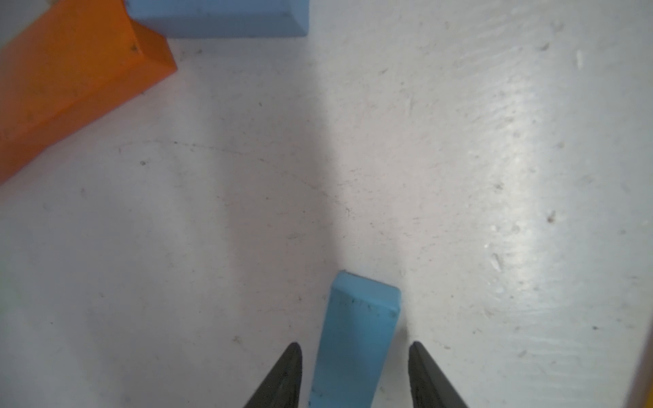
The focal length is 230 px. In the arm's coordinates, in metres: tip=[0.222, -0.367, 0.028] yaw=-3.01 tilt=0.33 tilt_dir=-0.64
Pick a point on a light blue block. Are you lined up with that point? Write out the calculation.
Light blue block: at (360, 318)
Spot straight below the gripper: (344, 345)
Error right in the picture: about 0.007 m
Error up in the picture: about 0.016 m
Picture right, in the arm's axes = (cos(yaw), sin(yaw)) = (cos(-3.01), sin(-3.01)) = (-0.991, -0.131)
Picture up, in the arm's axes = (-sin(yaw), cos(yaw)) = (0.131, -0.991)
Move = error right * picture right + error up * picture up = 0.007 * (-0.991, -0.131) + 0.016 * (0.131, -0.991) = (-0.005, -0.017) m
Target = tip + move = (0.222, -0.367) + (-0.005, -0.017) = (0.217, -0.384) m
Distance to move = sqrt((-0.005)^2 + (-0.017)^2) = 0.018 m
Lined up (within 0.02 m)? 0.018 < 0.02, so yes
